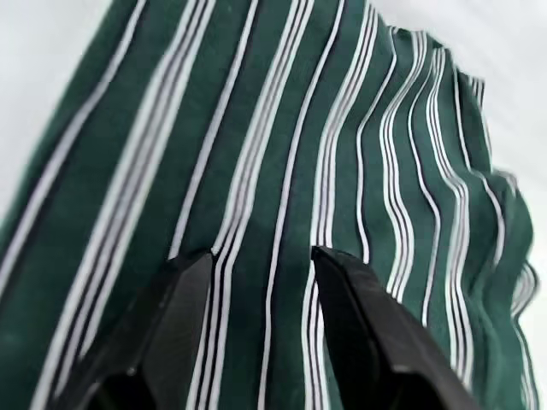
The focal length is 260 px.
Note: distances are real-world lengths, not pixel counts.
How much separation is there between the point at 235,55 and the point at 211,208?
0.068 metres

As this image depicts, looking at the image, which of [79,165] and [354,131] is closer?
[79,165]

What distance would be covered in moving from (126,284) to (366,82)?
0.155 m

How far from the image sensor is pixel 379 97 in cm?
15.3

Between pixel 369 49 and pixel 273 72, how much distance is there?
2.66 inches

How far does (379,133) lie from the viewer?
14.5 cm

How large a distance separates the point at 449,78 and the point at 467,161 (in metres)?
0.063

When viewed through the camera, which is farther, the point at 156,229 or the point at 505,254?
the point at 505,254

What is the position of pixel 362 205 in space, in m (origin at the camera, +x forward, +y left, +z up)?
(0.131, -0.046, 0.008)

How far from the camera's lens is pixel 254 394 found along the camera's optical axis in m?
0.096

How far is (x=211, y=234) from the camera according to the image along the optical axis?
10.3 cm

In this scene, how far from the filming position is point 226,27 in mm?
113

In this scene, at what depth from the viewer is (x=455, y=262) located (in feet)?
0.475

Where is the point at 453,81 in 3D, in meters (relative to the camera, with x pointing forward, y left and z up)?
(0.190, -0.132, 0.102)

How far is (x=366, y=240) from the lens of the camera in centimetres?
12.8

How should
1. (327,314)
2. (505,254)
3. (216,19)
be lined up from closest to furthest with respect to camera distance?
(327,314), (216,19), (505,254)

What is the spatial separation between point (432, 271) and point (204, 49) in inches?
6.02

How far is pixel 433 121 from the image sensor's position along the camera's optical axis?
173mm

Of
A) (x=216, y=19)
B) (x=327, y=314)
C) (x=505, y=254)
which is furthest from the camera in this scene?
(x=505, y=254)

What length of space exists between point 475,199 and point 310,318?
0.467 ft

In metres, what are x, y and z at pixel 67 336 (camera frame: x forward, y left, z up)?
(0.078, 0.062, -0.035)

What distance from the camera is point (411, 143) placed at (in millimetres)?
156
